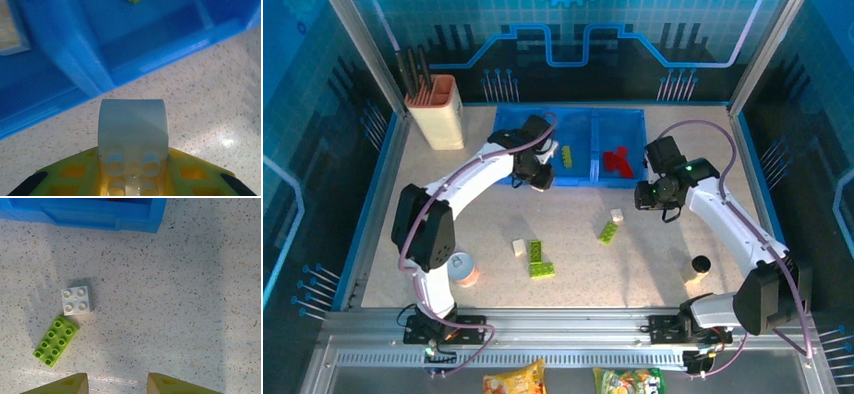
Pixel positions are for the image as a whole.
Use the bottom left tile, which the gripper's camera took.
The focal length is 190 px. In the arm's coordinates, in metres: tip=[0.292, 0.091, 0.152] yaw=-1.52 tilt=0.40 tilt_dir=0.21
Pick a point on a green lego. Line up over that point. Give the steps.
Green lego: pixel (56, 340)
Where the gripper would land: (124, 333)
Error right in the image: about -0.085 m
Error up in the image: about -0.008 m
Image right, in the arm's axes = (cos(yaw), sin(yaw)) = (cos(-1.52), sin(-1.52)) = (0.051, -0.999)
Image up, in the arm's axes = (-sin(yaw), cos(yaw)) = (0.999, 0.051)
Move = error right * image right + error up * image up = -0.085 * (0.051, -0.999) + (-0.008) * (0.999, 0.051) = (-0.012, 0.085) m
Target = tip + move = (0.292, 0.091) + (-0.012, 0.085) = (0.280, 0.176) m
Distance to move = sqrt((-0.012)^2 + 0.085^2) = 0.086 m
Already lined up (within 0.02 m)? 0.086 >= 0.02, so no
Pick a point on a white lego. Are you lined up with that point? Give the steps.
White lego: pixel (76, 300)
Where the gripper would land: (124, 333)
Error right in the image: about -0.055 m
Error up in the image: about 0.042 m
Image right, in the arm's axes = (cos(yaw), sin(yaw)) = (cos(-1.52), sin(-1.52)) = (0.051, -0.999)
Image up, in the arm's axes = (-sin(yaw), cos(yaw)) = (0.999, 0.051)
Move = error right * image right + error up * image up = -0.055 * (0.051, -0.999) + 0.042 * (0.999, 0.051) = (0.039, 0.057) m
Target = tip + move = (0.292, 0.091) + (0.039, 0.057) = (0.331, 0.148) m
Distance to move = sqrt(0.039^2 + 0.057^2) = 0.069 m
Lined up (within 0.02 m)? 0.069 >= 0.02, so no
